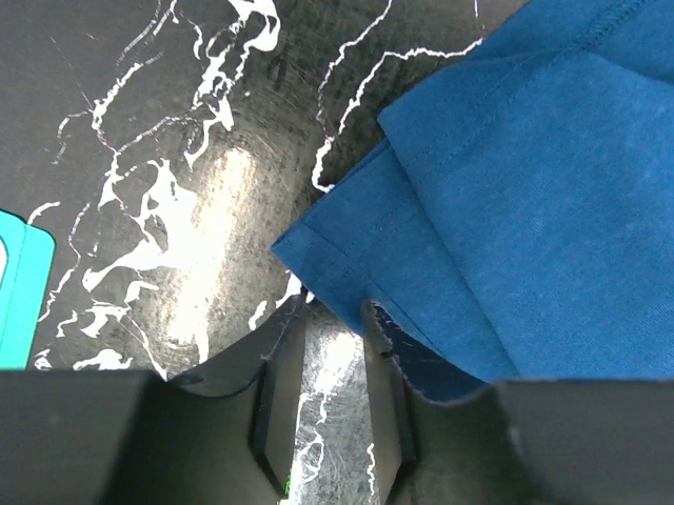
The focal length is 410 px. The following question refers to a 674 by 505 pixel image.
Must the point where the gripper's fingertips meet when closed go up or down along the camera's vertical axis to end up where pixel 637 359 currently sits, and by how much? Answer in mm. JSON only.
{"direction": "down", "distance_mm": 19}

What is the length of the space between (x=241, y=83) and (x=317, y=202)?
4.7 cm

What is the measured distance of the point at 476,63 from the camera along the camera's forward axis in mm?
128

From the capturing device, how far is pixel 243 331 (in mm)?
161

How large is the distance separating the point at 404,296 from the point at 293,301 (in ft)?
0.145

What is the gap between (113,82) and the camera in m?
0.136

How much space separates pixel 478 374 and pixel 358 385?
4.9 centimetres

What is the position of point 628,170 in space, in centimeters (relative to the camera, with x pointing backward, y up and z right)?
(-11.9, 2.5, 8.5)

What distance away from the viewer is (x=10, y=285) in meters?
0.152

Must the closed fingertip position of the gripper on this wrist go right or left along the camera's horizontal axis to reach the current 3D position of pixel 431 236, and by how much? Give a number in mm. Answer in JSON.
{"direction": "right", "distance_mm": 36}

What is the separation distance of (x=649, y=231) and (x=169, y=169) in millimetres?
159

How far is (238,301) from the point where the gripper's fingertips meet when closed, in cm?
3.8

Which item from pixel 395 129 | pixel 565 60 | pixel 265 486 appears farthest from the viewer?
pixel 395 129

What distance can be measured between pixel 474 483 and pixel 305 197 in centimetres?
11.9

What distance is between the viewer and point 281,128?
5.56 inches

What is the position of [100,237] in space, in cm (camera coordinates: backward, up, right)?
(-15.0, 0.7, -8.7)

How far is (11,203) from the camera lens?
146 millimetres

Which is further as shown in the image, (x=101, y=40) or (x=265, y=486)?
(x=101, y=40)

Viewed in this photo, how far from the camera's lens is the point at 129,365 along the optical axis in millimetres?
164

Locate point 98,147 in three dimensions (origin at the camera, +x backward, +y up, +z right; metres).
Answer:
(-0.141, 0.038, -0.083)

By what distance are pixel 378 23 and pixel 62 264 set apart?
0.465 feet

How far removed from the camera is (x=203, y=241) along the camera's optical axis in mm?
151

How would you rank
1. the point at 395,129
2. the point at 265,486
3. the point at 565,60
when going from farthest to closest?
1. the point at 395,129
2. the point at 565,60
3. the point at 265,486

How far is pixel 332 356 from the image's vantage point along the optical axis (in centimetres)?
16.5

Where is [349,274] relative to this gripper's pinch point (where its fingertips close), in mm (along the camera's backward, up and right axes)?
(-2, 13, 6)

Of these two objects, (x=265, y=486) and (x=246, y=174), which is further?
(x=246, y=174)

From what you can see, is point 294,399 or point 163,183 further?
point 163,183
